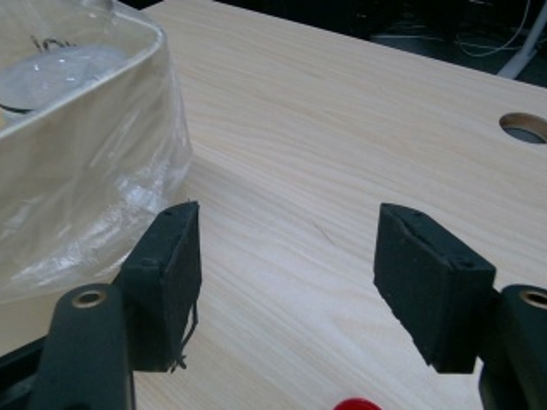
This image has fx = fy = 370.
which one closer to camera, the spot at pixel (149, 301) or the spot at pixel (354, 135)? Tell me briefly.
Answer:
The spot at pixel (149, 301) is closer.
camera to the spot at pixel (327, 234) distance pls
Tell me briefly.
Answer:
26.9 centimeters.
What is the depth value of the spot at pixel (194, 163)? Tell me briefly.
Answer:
32.3 centimeters or so.
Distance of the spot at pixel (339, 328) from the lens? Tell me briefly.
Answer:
I'd estimate 22.2 centimeters.
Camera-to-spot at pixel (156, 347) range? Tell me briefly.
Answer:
Roughly 7.0 centimeters.
